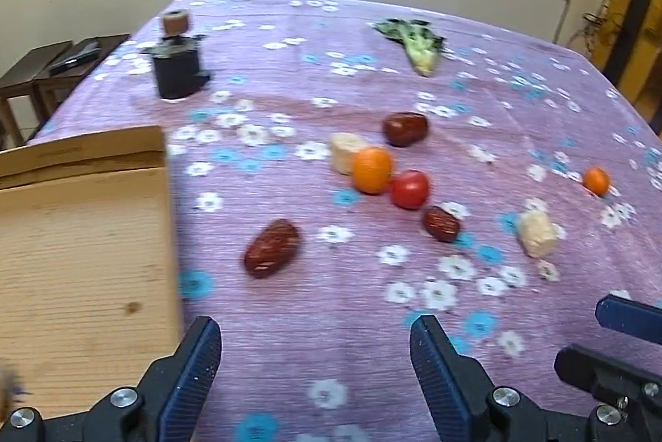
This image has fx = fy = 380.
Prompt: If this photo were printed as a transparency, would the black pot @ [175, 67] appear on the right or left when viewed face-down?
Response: right

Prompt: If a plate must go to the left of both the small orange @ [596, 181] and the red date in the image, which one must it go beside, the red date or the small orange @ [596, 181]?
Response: the red date

